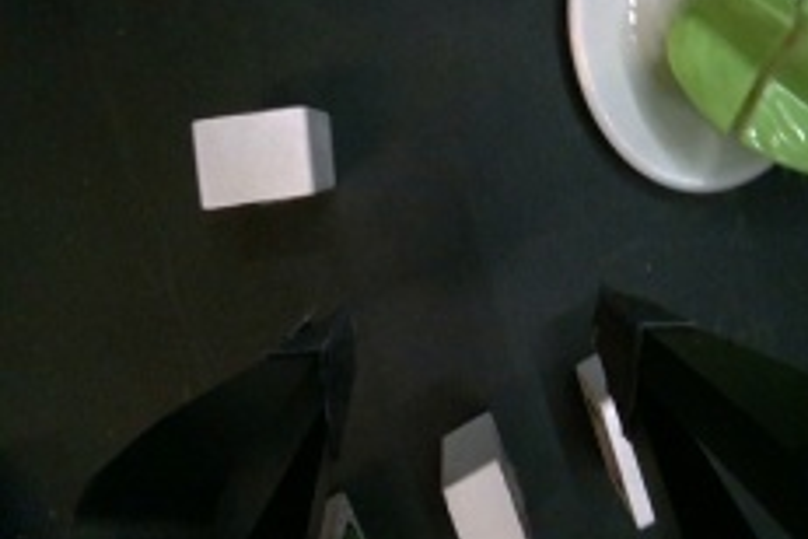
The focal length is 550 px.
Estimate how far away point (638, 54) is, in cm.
20.0
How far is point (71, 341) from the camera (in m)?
0.21
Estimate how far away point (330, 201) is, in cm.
20.8
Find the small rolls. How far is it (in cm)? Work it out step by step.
Position in the image: (487, 505)
Opposite edges: (451, 522), (517, 500)
Size in pixels = √((517 − 451)² + (522 − 500)²) = 70 px
Physical size ≈ 2.3 cm
Depth = focal length × physical size ÷ size in pixels = 550 × 2.3 ÷ 70 = 18.1 cm
